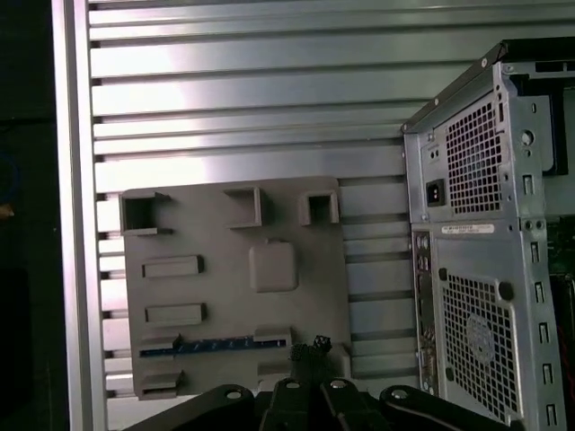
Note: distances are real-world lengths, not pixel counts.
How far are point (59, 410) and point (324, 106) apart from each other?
1270 millimetres

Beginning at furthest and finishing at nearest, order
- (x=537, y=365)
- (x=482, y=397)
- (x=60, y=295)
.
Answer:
(x=60, y=295) > (x=482, y=397) > (x=537, y=365)

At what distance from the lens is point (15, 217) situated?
3.674 feet

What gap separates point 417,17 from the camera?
0.370 m

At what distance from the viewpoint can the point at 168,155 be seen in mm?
360

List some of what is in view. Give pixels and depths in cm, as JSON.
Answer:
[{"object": "plate", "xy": [225, 297], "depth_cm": 35.0}]

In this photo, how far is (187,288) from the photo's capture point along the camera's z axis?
13.75 inches

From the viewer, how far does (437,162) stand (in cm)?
32.1

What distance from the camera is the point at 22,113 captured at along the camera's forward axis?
1146mm

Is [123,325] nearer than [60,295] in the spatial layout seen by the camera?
Yes

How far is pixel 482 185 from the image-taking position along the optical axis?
0.251m

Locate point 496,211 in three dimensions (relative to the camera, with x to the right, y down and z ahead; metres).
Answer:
(0.141, -0.006, 0.237)

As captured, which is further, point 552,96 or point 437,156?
point 437,156

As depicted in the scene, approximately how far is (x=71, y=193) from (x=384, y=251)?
1.055 feet

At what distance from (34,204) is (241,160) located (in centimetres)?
107.2

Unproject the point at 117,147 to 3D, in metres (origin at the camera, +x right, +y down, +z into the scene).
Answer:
(-0.172, -0.074, 0.360)

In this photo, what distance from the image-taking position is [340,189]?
0.363 m

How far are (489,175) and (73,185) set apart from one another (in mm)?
374
